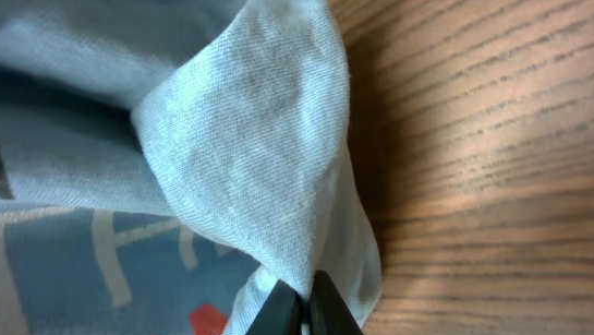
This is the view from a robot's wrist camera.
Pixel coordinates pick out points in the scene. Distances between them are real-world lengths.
the spot at (456, 189) to the spot at (465, 334) straight line ... 2.5 inches
range the spot at (401, 154) to the spot at (496, 68) ... 2.1 inches
range to the spot at (401, 154) ... 6.6 inches
the spot at (496, 68) distance from lens ... 5.7 inches
camera depth of the spot at (456, 189) ... 6.1 inches
the spot at (553, 170) camera range ... 5.3 inches
viewer distance to the spot at (427, 259) ... 6.4 inches
the spot at (522, 174) range from camera ... 5.5 inches
